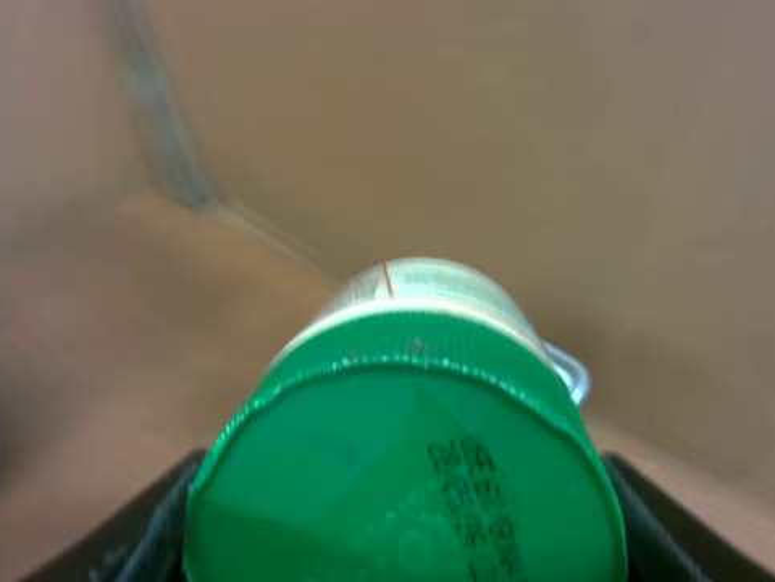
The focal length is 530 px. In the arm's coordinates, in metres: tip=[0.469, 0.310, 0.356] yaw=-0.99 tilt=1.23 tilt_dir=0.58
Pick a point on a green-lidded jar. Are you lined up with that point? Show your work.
Green-lidded jar: pixel (401, 468)
Going straight down, the gripper lands at: (419, 481)
Error right in the picture ~ -0.002 m
Error up in the picture ~ -0.011 m (measured in the arm's xy plane; from this camera angle, the point appears above the landing spot)
Picture right, in the arm's axes = (cos(yaw), sin(yaw)) = (cos(-0.99), sin(-0.99)) = (0.549, -0.836)
Picture up, in the arm's axes = (-sin(yaw), cos(yaw)) = (0.836, 0.549)
Move = error right * picture right + error up * picture up = -0.002 * (0.549, -0.836) + (-0.011) * (0.836, 0.549) = (-0.010, -0.004) m
New position = tip + move = (0.469, 0.310) + (-0.010, -0.004) = (0.459, 0.306) m
Distance to move = sqrt((-0.010)**2 + (-0.004)**2) = 0.011 m
Lined up (within 0.02 m)? 0.011 < 0.02, so yes
